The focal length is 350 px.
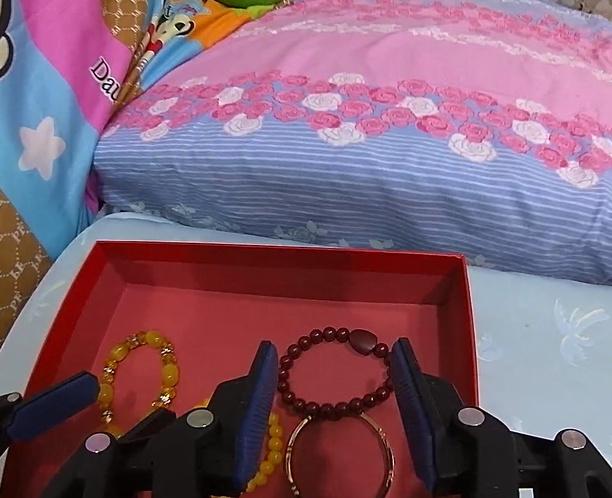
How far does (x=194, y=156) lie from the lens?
0.295m

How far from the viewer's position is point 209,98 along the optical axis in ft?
1.161

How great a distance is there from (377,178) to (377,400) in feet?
0.499

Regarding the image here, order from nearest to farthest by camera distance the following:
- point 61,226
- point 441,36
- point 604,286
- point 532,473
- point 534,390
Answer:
1. point 532,473
2. point 534,390
3. point 604,286
4. point 61,226
5. point 441,36

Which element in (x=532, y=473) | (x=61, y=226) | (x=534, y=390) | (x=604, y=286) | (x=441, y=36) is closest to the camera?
(x=532, y=473)

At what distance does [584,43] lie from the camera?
0.444 meters

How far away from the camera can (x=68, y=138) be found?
0.301 m

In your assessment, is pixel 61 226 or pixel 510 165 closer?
pixel 510 165

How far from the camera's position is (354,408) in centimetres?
16.9

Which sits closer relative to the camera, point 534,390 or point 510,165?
point 534,390

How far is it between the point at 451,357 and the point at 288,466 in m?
0.102

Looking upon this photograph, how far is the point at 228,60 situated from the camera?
43.1cm

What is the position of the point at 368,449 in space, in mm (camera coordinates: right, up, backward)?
(30, -102, -156)

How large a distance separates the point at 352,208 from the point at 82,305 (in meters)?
0.210

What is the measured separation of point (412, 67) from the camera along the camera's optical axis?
0.350m

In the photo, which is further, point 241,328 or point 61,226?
point 61,226

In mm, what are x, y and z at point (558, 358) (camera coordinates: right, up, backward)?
(150, -64, -164)

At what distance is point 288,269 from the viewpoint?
20.2 centimetres

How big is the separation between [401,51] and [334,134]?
21.4 cm

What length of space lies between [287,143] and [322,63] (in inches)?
6.77

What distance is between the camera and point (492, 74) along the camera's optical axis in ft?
1.102

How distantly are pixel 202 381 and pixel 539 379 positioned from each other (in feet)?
0.653

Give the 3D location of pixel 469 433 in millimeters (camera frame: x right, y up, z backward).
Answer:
(36, -41, -65)
